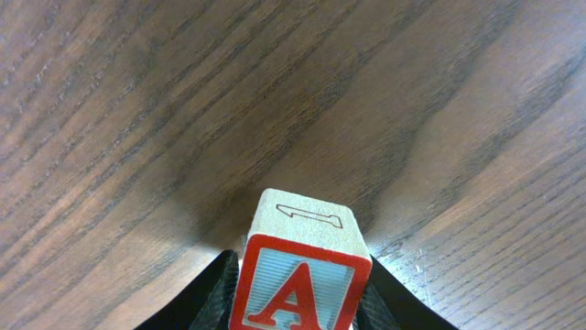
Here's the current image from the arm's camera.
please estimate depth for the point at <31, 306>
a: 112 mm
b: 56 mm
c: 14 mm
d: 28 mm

a

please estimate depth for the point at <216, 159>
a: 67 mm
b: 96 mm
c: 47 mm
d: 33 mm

b

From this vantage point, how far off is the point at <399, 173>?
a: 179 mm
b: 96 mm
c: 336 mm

b

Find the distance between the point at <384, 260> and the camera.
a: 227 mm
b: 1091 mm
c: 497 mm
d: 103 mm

d

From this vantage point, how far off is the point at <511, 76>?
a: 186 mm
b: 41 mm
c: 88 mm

c

